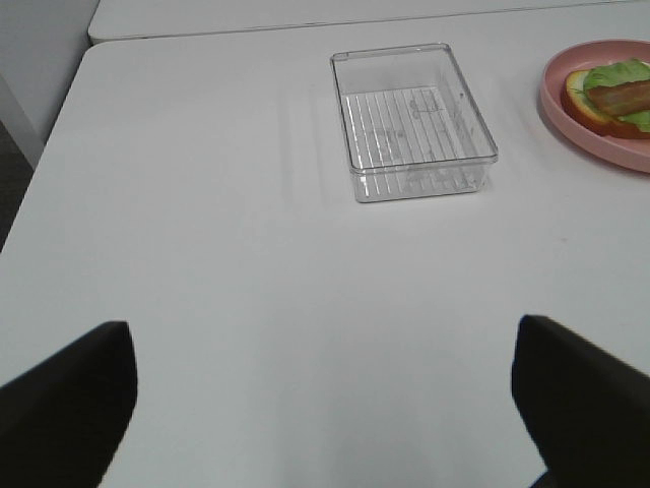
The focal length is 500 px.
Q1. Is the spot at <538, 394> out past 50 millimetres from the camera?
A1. yep

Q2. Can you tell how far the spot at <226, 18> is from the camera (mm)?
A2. ~712 millimetres

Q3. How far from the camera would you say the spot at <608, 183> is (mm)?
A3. ~486 millimetres

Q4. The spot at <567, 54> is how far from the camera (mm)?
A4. ~581 millimetres

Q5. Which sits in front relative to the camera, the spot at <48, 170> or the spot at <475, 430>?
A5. the spot at <475, 430>

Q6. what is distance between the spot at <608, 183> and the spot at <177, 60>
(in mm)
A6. ~519 millimetres

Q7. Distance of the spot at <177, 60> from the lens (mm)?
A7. ~649 millimetres

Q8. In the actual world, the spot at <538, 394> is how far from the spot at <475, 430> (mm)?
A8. ~262 millimetres

